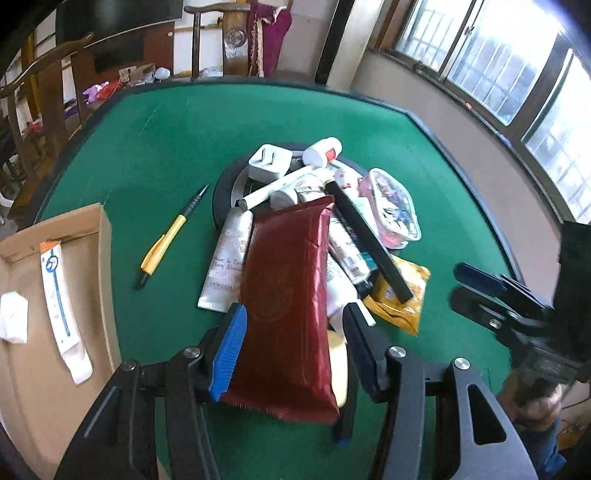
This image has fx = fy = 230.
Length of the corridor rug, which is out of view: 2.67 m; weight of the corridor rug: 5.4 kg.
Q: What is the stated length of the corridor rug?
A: 2.67 m
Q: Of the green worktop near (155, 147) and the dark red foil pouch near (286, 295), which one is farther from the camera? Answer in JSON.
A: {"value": "green worktop"}
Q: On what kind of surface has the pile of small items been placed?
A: A green-topped table
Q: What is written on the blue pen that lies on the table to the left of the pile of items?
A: The pen lying to the left of the pile is yellow and black, not blue.
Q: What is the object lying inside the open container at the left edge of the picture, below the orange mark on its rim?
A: It is a white tube with blue markings.
